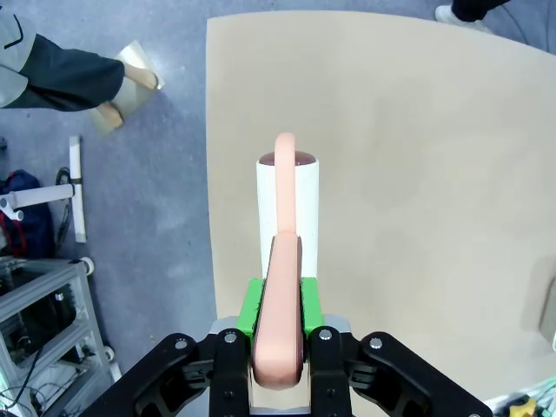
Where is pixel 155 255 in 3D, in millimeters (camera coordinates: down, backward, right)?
(185, -1299, -530)

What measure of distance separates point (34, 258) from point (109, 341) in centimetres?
57.5

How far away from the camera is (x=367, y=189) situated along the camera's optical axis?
362 millimetres

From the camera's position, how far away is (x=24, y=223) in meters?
1.18

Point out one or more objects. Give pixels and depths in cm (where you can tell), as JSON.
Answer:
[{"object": "table", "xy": [418, 174], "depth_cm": 35.6}, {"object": "lint roller", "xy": [268, 209]}]

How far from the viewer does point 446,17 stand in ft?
3.12

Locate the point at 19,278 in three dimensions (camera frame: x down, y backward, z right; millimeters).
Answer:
(316, -1141, -1247)

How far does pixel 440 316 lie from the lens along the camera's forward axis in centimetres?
38.1

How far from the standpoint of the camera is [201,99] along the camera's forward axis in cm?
119.4

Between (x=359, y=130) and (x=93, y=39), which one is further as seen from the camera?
(x=93, y=39)

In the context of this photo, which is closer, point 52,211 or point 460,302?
point 460,302

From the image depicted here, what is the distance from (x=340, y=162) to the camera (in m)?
0.36

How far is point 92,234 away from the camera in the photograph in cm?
130.2

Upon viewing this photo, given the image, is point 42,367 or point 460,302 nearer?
point 460,302

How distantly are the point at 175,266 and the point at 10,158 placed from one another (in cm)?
115.9

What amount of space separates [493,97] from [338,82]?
0.22m

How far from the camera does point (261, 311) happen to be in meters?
0.13

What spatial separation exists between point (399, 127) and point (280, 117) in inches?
5.63
